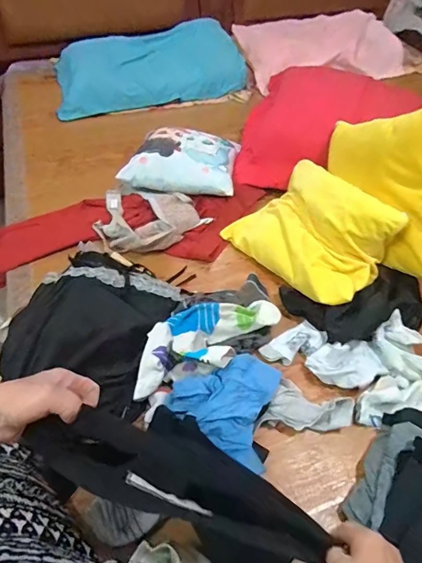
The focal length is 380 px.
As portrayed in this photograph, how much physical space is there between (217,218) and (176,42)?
2.719 ft

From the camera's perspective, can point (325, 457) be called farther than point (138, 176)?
No

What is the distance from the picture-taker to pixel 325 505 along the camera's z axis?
1.966 feet

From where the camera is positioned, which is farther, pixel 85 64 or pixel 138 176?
pixel 85 64

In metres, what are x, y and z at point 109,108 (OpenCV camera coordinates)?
(-0.349, -0.595, 1.309)

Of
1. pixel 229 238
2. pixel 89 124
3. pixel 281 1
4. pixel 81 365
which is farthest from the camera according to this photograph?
pixel 281 1

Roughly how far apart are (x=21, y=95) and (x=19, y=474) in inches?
49.34

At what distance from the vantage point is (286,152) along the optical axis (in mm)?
1114

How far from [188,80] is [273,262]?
34.43 inches

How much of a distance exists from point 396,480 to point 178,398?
13.99 inches

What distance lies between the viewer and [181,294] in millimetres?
788

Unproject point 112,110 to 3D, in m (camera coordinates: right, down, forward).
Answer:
(-0.338, -0.587, 1.308)

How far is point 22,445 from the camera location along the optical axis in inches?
23.58

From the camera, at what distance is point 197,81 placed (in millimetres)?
1364

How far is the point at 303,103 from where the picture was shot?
116.6 cm

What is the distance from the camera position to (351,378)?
0.690 m

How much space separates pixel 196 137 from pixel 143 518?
0.882 metres

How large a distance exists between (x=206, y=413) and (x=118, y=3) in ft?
5.351

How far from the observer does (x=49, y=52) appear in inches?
58.87

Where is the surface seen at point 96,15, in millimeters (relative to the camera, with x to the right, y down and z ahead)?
(-450, -1048, 1504)

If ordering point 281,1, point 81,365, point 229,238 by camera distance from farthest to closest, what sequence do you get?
point 281,1, point 229,238, point 81,365

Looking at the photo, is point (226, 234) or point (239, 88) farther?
point (239, 88)

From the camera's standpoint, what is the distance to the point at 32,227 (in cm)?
95.2
